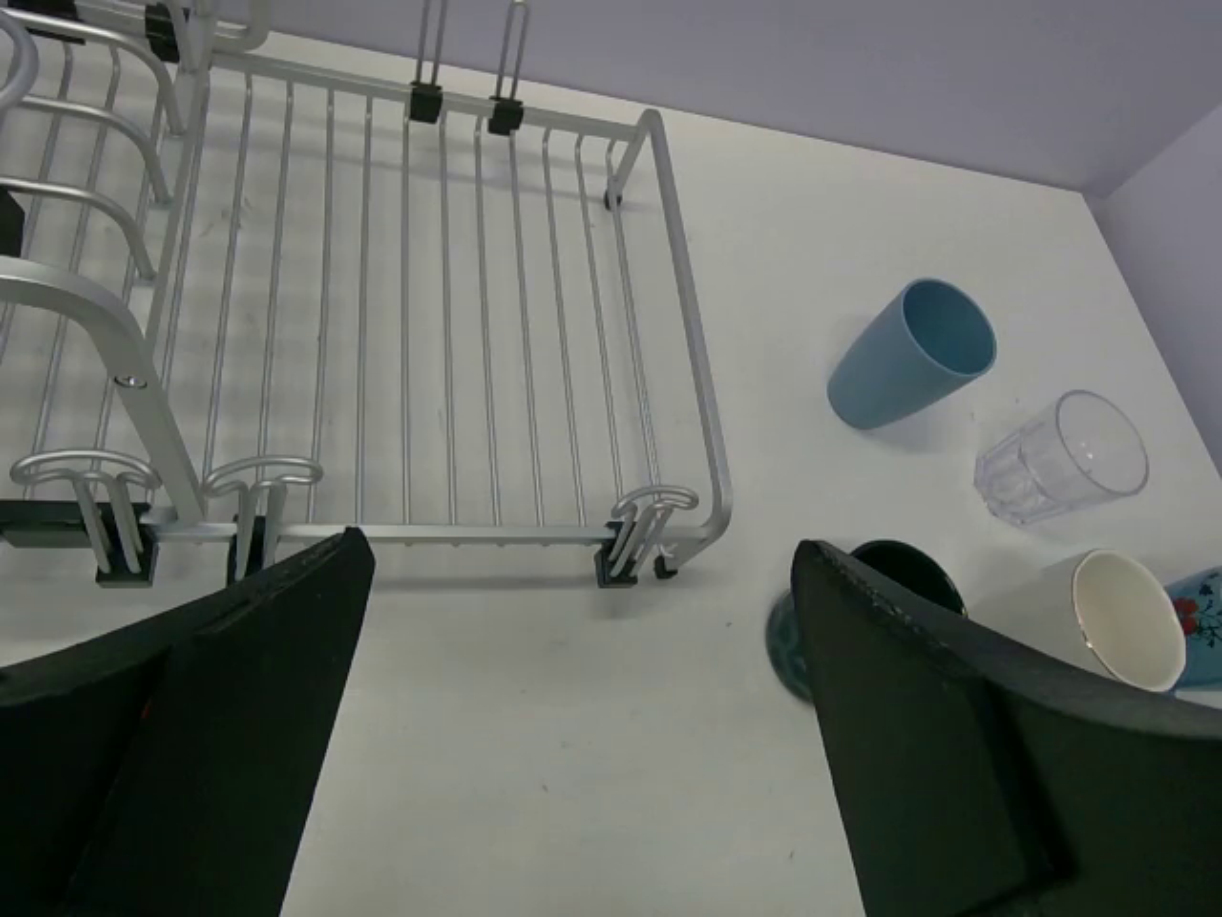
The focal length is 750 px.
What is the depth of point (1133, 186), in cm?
82.4
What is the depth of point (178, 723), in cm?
8.6
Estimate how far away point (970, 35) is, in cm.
62.9
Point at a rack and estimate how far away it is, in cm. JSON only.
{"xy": [388, 306], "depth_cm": 48.1}
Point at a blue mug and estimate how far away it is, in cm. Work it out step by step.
Position in the image: (1198, 593)
Opposite edges: (1194, 575), (1194, 684)
Apparent size = 684 − 575 = 109 px
Actual size ≈ 7.3 cm
Distance = focal length × actual size / apparent size = 750 × 7.3 / 109 = 50.2 cm
